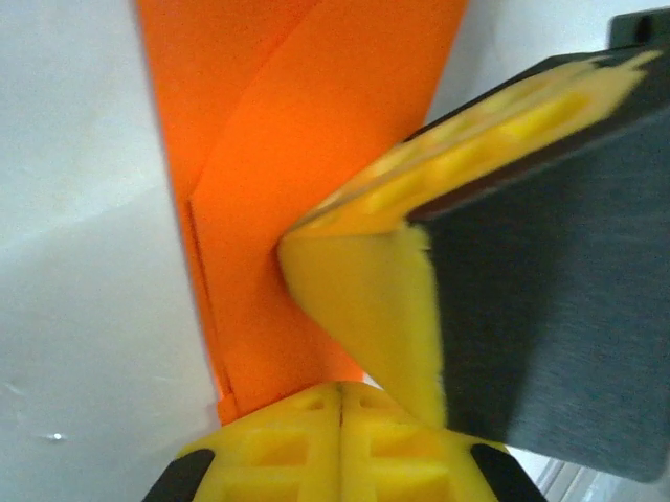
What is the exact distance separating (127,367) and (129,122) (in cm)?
4.1

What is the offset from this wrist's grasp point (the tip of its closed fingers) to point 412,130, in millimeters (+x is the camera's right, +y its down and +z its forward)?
(17, -63, 3)

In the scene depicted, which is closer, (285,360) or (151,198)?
(151,198)

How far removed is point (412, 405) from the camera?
6.2 cm

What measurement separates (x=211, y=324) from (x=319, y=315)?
0.069ft

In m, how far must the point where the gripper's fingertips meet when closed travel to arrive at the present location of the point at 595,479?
0.264

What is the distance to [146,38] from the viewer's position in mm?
61

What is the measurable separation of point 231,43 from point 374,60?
3.1 cm

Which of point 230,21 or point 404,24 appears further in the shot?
point 404,24

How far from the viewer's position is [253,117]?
0.074 m

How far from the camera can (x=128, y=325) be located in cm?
6.9

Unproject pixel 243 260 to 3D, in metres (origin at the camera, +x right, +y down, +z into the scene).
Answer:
(-0.017, 0.002, 0.078)

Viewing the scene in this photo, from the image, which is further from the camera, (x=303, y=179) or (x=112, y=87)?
(x=303, y=179)

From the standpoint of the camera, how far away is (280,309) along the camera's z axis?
0.280 feet

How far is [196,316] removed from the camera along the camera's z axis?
76 millimetres

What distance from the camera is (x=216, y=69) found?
0.068 meters

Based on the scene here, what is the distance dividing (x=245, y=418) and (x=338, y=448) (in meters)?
0.019

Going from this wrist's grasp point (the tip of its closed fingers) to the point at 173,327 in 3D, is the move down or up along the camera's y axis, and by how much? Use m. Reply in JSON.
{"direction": "up", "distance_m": 0.021}

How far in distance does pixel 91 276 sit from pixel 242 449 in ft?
0.118

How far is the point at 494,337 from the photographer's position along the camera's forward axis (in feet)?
0.170

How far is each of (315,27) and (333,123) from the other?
0.018 m

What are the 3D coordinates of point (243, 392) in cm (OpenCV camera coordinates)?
(-1.9, 2.9, 8.4)

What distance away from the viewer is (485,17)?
10.6 cm

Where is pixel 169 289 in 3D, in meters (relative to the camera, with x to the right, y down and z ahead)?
(-0.029, 0.007, 0.072)

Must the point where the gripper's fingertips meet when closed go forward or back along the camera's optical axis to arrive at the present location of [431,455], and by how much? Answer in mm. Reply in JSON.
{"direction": "back", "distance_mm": 29}
